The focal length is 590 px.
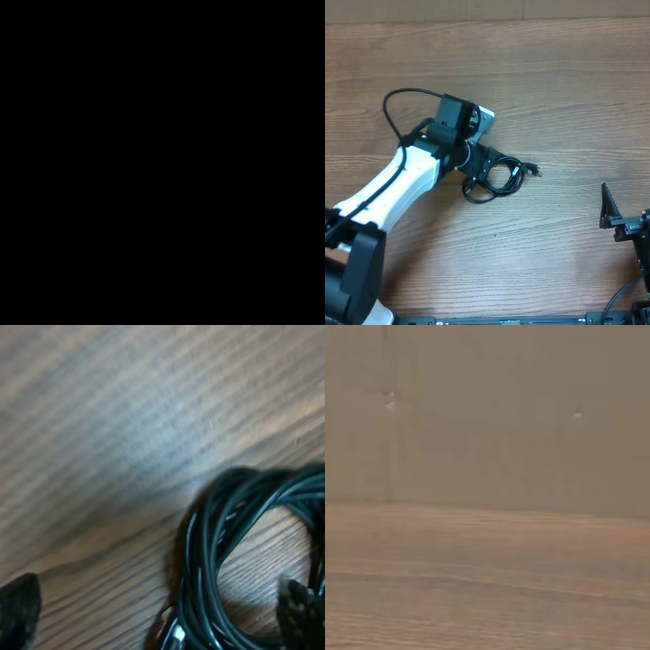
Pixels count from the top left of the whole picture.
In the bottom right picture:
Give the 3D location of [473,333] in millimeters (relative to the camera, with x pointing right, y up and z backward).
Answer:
(-13, 150, -585)

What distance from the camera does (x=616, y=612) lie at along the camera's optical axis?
1.499 feet

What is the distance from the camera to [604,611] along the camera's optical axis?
45.9 centimetres

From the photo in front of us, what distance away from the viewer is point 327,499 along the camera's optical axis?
0.658m

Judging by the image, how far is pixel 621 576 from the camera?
510 mm

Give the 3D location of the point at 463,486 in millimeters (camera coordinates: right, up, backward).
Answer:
(-27, 0, -640)

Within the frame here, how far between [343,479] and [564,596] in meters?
0.299

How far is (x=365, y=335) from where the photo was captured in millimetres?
596

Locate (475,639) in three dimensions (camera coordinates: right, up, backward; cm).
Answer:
(-0.8, -11.1, -41.9)

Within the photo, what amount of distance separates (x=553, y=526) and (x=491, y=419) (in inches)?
4.98

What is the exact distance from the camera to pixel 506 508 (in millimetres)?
643

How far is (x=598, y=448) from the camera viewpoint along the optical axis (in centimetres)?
61.1

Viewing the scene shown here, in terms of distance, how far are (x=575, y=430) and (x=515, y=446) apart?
0.208ft

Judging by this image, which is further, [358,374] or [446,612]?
[358,374]

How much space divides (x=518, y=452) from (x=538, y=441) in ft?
0.078

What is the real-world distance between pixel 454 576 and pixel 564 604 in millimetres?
99

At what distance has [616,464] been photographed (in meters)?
0.614

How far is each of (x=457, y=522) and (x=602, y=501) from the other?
0.156 metres

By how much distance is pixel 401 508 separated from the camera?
64.0cm

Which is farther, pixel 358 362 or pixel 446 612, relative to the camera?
pixel 358 362
